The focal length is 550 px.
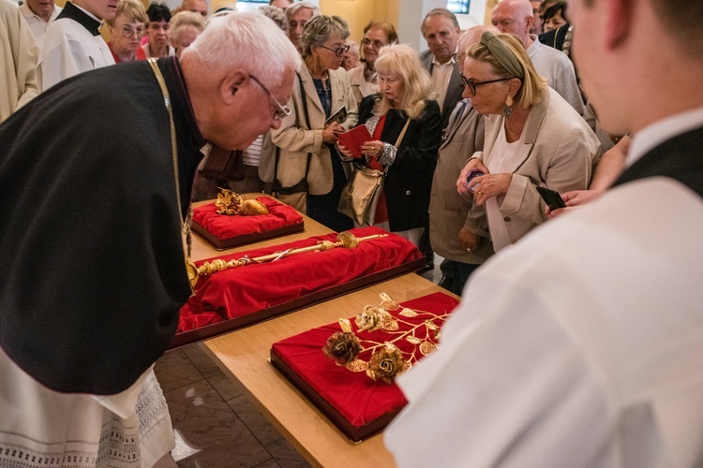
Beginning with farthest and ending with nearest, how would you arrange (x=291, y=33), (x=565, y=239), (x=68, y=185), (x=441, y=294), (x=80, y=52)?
(x=291, y=33) > (x=80, y=52) > (x=441, y=294) > (x=68, y=185) > (x=565, y=239)

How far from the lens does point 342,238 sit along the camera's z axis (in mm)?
2504

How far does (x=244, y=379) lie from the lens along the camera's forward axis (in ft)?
5.61

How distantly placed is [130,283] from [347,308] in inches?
42.5

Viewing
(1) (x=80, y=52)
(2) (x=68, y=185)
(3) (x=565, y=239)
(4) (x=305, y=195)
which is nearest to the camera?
(3) (x=565, y=239)

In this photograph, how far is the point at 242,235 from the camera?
2.69m

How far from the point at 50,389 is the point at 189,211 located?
0.65 meters

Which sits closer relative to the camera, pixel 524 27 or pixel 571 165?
pixel 571 165

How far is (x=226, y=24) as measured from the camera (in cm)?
144

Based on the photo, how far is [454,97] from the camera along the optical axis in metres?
3.74

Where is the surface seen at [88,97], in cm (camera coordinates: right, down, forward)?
(-62, -32, 129)

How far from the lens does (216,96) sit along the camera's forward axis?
4.85 feet

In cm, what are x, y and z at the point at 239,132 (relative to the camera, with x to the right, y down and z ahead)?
(-32, -29, 157)

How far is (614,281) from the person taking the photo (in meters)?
0.45

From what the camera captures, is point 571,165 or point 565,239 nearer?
point 565,239

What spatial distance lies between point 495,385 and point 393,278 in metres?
1.97

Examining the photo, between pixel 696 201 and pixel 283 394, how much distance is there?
4.46 ft

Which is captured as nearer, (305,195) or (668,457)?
(668,457)

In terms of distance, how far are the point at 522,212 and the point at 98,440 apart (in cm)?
172

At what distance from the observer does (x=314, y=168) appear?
3553 millimetres

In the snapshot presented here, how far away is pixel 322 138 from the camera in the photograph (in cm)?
342

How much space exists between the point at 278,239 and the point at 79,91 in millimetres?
1543

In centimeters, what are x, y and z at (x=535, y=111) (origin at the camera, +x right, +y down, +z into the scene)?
(77, -51, 230)
